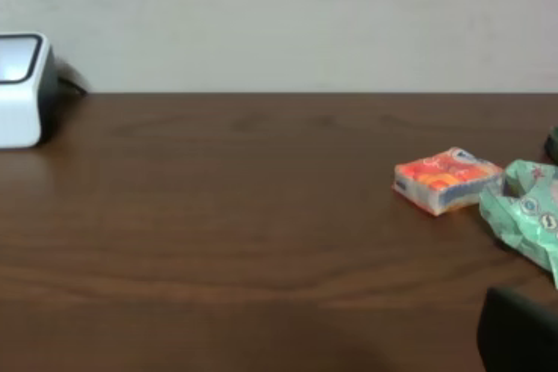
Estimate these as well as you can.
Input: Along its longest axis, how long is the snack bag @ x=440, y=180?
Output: approx. 3.1 inches
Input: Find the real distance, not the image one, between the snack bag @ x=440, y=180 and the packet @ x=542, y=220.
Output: approx. 2.9 inches
